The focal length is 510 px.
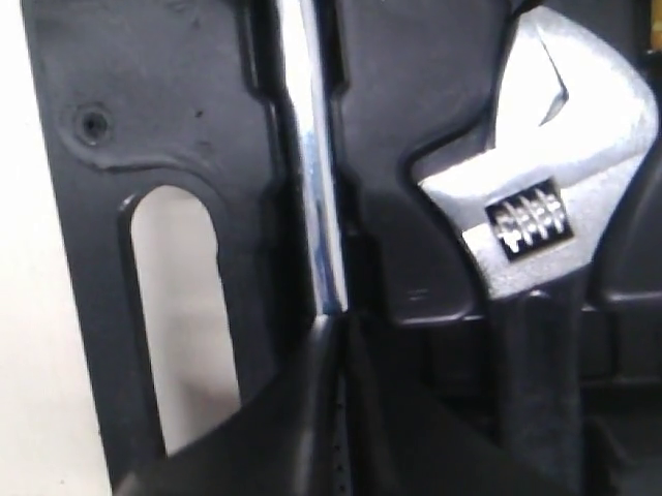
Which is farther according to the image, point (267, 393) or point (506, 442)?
point (506, 442)

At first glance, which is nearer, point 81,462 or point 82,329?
point 82,329

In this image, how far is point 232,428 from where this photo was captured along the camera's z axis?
69 mm

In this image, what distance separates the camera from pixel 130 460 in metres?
0.131

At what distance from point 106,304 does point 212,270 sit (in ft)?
0.100

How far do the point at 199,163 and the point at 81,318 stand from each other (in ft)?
0.165

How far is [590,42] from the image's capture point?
0.107 metres

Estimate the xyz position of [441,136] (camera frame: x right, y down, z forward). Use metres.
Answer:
(0.025, -0.020, 0.114)

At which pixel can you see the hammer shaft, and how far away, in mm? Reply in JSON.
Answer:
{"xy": [308, 155], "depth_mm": 119}

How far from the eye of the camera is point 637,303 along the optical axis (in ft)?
0.382

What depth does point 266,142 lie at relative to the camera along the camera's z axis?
4.45 inches

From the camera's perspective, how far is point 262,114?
11.2 cm

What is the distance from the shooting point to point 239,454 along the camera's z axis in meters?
0.061

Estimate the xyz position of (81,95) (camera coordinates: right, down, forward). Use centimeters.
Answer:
(-5.5, -2.9, 11.4)

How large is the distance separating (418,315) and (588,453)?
0.054 meters

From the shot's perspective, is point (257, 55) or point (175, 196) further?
point (175, 196)

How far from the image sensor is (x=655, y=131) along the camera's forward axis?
0.356ft

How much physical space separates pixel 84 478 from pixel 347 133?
0.453 ft
